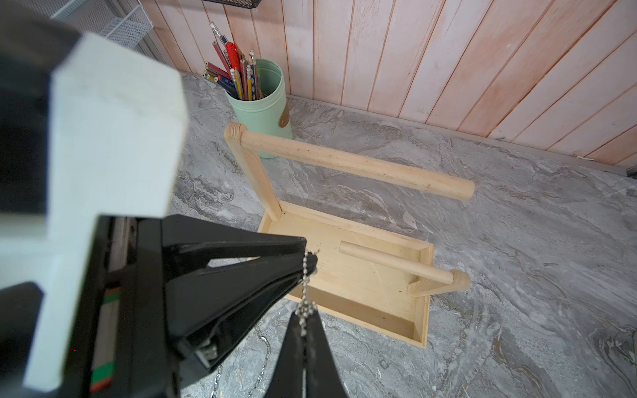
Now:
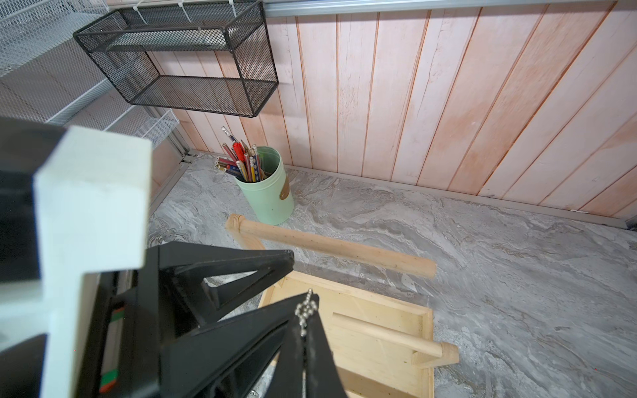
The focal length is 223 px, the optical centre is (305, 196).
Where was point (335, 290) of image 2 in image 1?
[335, 225]
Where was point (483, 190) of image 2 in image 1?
[495, 132]
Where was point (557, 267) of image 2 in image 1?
[554, 210]
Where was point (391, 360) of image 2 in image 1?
[388, 289]
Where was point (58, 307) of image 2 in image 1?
moved
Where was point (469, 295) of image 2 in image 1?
[467, 234]
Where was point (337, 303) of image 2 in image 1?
[338, 236]
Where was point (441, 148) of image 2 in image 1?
[464, 78]
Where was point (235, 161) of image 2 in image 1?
[228, 70]
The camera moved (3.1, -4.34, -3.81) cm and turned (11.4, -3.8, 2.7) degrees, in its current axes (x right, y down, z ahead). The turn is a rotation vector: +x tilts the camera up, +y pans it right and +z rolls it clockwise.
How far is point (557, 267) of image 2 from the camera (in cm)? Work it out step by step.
Same point in image 1: (554, 210)
Lens distortion: small
Corrected for the turn = (554, 210) rotated by (-11.4, 3.8, -2.7) degrees = (600, 245)
Shift in x = 600 - 557 = 43 px
Pixels from centre = 600 - 305 = 295 px
Depth = (focal length × move right - pixels from centre × move ahead) / shift = (223 × 3.1 - 295 × (-3.81)) / 43 = (691.3 - (-1123.95)) / 43 = 1815.25 / 43 = 42.2 cm
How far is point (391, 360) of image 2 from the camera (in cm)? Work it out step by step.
Same point in image 1: (388, 289)
Lens distortion: small, but non-square pixels can throw off triangulation
Estimated depth ≈ 38.0 cm
